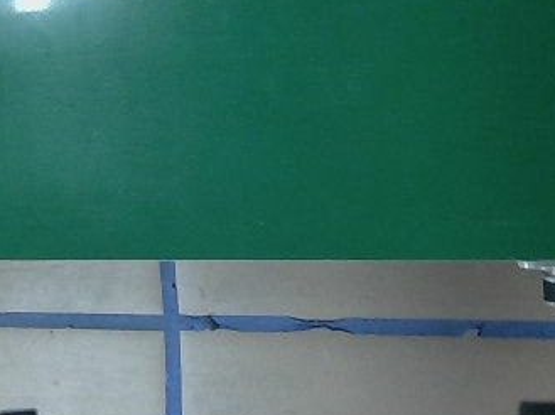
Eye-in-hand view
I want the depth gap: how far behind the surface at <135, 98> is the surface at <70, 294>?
101 millimeters
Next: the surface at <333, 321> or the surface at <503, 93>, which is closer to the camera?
the surface at <503, 93>
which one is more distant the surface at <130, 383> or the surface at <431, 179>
the surface at <130, 383>
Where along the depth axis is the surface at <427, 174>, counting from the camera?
382 millimeters
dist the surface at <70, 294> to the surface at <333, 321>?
171 millimeters
